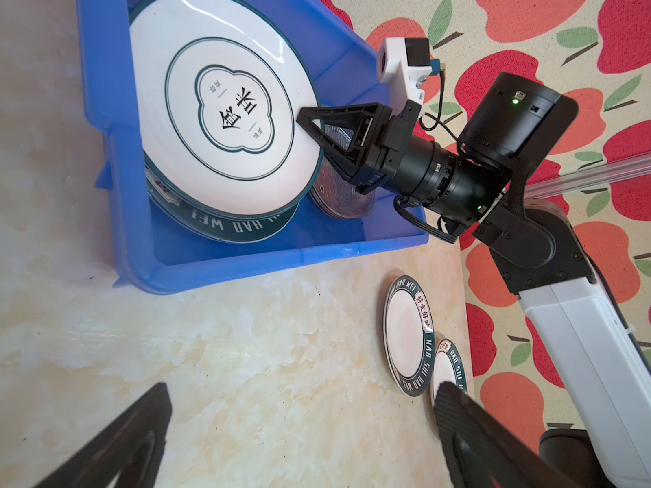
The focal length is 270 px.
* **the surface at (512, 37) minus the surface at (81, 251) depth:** 297 millimetres
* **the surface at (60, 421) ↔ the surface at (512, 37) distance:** 702 millimetres
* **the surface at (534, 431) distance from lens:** 676 millimetres
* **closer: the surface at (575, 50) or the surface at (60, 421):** the surface at (60, 421)
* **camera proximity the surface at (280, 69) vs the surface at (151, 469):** the surface at (151, 469)
